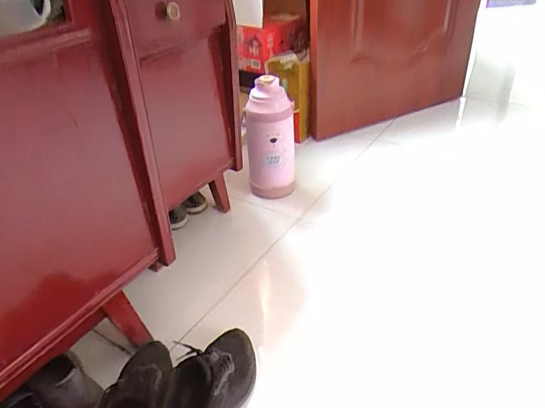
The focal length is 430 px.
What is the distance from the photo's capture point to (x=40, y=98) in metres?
0.754

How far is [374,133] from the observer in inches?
68.64

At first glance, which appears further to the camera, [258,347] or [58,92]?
[258,347]

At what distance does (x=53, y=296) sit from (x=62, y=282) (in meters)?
0.039

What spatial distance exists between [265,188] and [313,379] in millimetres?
831

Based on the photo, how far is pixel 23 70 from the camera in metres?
0.709

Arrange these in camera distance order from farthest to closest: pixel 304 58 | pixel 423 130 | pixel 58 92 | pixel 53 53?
pixel 423 130, pixel 304 58, pixel 58 92, pixel 53 53

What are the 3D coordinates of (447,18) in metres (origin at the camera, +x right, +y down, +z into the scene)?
(0.651, -0.692, 1.615)

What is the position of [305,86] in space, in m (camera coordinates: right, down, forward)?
(0.103, -0.370, 1.357)

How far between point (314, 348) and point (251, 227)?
0.586m

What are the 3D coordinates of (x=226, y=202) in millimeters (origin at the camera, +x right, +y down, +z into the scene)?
(-141, -5, 1335)

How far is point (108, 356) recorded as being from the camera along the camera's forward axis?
971 millimetres

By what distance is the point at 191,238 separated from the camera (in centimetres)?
153.6

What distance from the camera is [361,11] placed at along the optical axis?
4.517 ft

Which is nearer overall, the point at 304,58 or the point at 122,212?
the point at 122,212

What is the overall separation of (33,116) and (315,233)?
91.9cm

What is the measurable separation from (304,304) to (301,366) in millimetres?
262

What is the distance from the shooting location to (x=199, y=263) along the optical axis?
1.610m

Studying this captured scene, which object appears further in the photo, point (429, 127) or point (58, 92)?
point (429, 127)

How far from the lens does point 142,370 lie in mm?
839

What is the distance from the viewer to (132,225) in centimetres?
91.7

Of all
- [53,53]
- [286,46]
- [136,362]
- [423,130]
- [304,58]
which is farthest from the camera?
[423,130]

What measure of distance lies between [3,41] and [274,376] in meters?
1.432
